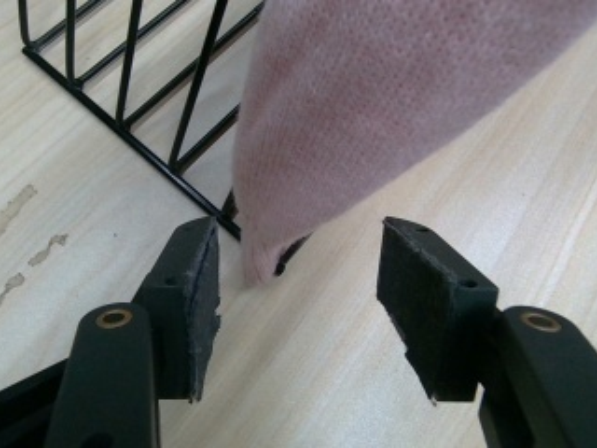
Operator: Depth of the point at (594, 316) from the viewer in cm? Write numbers in words.
Robot: twenty centimetres
Operator: Which is farther away in this picture, the point at (280, 107) or the point at (446, 71)?
Robot: the point at (280, 107)
Operator: please estimate depth for the point at (319, 124)
Answer in cm. Write numbers in words.
Robot: nine centimetres
Operator: how far away is the point at (200, 316) from the camera in this shot
Answer in cm. Write numbers in words.
Robot: eight centimetres
Operator: Is the point at (284, 290) in excess of 35 centimetres from the lens?
Robot: nope
Operator: Report the point-to-point distance between the point at (280, 107) and the point at (284, 290). Answer in cm. Write numbers in words.
Robot: ten centimetres
Operator: what is distance of the point at (193, 101) to the camera
Answer in cm. Write numbers in words.
Robot: fifteen centimetres
